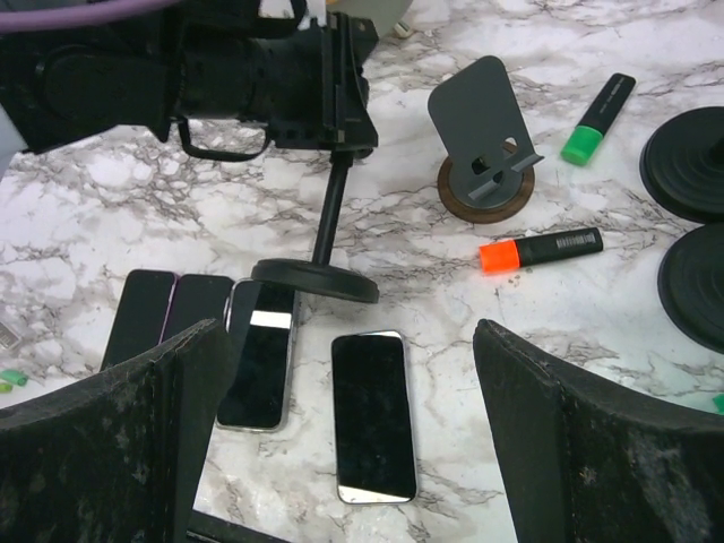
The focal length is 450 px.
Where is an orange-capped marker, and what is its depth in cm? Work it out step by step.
Location: (511, 255)
Opposite edges: (481, 261), (600, 238)
Size in pixels = sqrt((600 - 481)^2 + (261 - 238)^2) = 121 px
True size: about 10.5 cm
Depth = focal length * true size / size in pixels = 450 * 10.5 / 121 = 39.0 cm
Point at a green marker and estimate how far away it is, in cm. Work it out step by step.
Location: (604, 110)
Opposite edges: (586, 111), (610, 126)
Size in pixels = sqrt((610 - 586)^2 + (126 - 111)^2) = 28 px
True size: about 2.7 cm
Depth = focal length * true size / size in pixels = 450 * 2.7 / 28 = 43.4 cm
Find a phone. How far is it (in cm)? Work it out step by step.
Location: (373, 427)
Opposite edges: (369, 333), (378, 503)
Size in pixels = sqrt((378 - 369)^2 + (503 - 333)^2) = 170 px
True size: about 14.5 cm
Depth = focal length * true size / size in pixels = 450 * 14.5 / 170 = 38.4 cm
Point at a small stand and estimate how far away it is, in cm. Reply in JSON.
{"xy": [487, 180], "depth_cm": 38.3}
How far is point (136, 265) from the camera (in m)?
0.525
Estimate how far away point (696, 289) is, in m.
0.351
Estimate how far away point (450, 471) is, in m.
0.370
